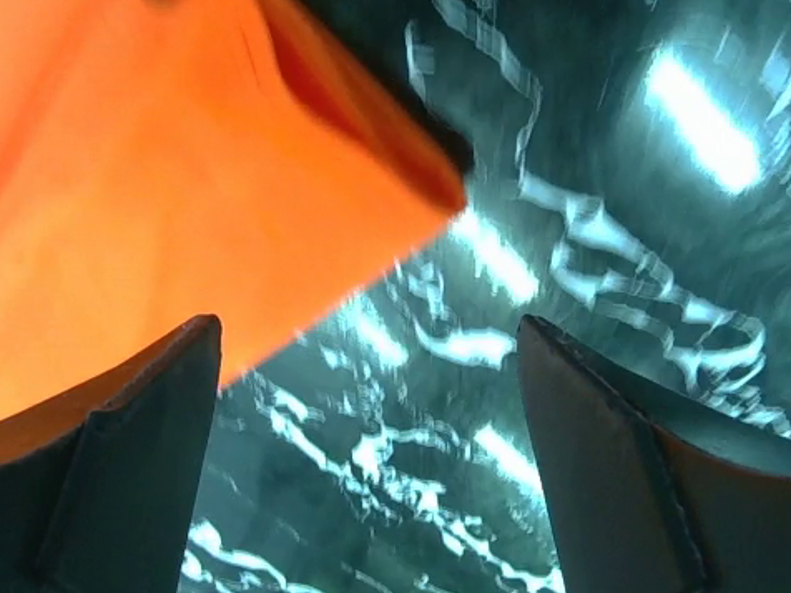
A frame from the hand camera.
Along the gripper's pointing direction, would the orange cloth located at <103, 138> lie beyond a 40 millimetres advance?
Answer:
yes
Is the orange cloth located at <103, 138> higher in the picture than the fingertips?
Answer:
Yes.
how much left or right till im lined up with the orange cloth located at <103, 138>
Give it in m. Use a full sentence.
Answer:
The side-to-side move that centers the gripper on the orange cloth located at <103, 138> is 0.085 metres left.
